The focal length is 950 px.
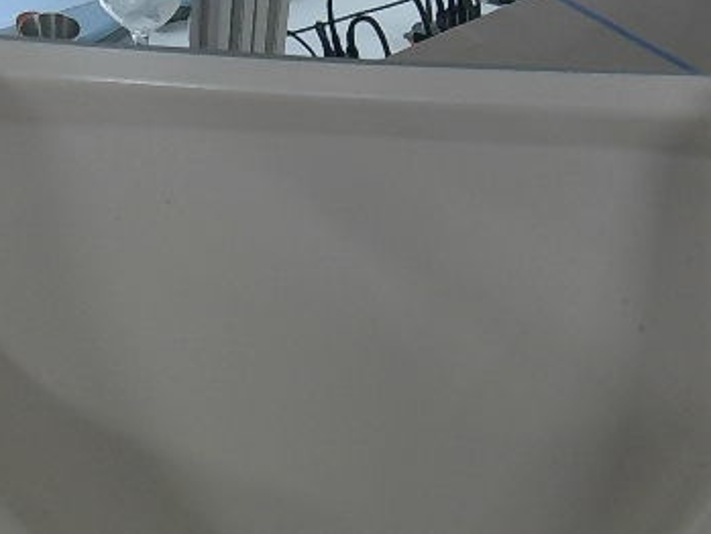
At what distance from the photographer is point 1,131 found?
23.5 cm

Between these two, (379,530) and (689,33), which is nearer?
(379,530)

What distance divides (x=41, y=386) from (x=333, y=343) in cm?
6.9

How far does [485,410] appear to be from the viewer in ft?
0.74

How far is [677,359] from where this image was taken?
23.6 cm

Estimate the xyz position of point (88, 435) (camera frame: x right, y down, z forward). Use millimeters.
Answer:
(-61, 38, 215)

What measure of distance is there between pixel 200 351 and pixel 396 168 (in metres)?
0.07

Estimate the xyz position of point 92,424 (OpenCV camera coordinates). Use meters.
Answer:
(-0.060, 0.036, 0.216)

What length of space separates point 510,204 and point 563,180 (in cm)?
1.6

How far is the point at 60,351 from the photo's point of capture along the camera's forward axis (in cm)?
22.2

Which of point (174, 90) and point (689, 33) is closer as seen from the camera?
point (174, 90)

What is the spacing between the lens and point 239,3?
2.084 ft

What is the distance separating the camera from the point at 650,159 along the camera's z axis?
0.831 ft

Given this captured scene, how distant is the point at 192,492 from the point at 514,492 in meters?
0.07

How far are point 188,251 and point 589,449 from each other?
0.11 m

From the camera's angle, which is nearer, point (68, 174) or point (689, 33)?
point (68, 174)

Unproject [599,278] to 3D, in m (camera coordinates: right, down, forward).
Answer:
(0.062, 0.003, 0.243)

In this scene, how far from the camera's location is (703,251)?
247 mm

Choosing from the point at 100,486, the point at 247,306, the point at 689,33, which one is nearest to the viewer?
the point at 100,486

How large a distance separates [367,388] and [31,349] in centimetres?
7.9

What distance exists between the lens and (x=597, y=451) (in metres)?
0.23

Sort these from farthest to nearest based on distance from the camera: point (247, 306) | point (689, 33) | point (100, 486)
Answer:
point (689, 33) > point (247, 306) > point (100, 486)

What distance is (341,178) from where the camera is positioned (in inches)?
9.47
